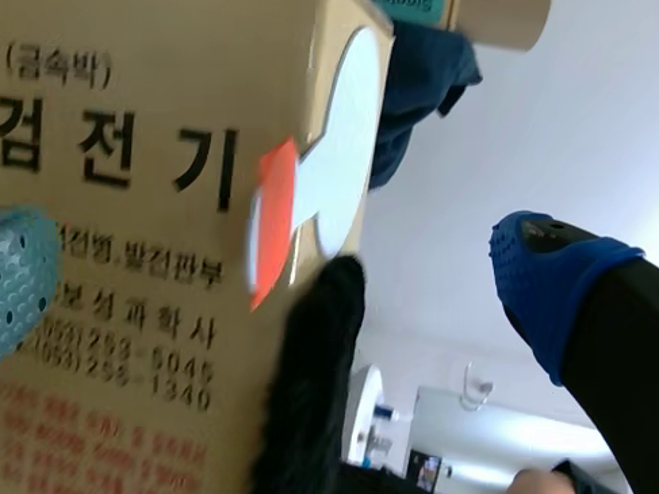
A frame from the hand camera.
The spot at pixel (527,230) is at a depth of 10.1 centimeters.
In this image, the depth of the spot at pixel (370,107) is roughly 17.3 centimeters.
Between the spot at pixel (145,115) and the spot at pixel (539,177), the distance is 140.0 centimeters.
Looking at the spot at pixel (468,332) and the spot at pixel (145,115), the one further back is the spot at pixel (468,332).
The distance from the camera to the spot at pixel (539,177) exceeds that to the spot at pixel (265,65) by 126.7 centimeters.
